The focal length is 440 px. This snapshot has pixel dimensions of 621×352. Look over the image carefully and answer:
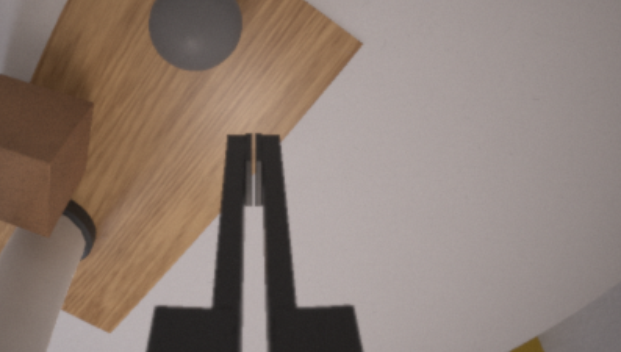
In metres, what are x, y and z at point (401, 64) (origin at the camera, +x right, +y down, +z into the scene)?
(0.078, -0.092, 0.356)

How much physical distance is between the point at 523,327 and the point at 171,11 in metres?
0.696

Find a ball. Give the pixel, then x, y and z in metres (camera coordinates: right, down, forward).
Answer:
(194,24), at (-0.072, -0.094, 0.252)

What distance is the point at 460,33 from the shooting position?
344mm

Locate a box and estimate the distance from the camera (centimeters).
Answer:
(17,152), 25.7 centimeters

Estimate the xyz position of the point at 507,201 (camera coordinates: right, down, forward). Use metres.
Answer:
(0.225, 0.035, 0.465)

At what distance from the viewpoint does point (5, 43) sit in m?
0.302

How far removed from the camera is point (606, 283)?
622mm

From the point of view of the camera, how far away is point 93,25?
0.304 m

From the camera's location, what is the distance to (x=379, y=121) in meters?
0.385

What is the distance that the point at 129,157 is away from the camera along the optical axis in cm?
38.0

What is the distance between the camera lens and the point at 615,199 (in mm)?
499

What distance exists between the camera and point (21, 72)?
0.320m
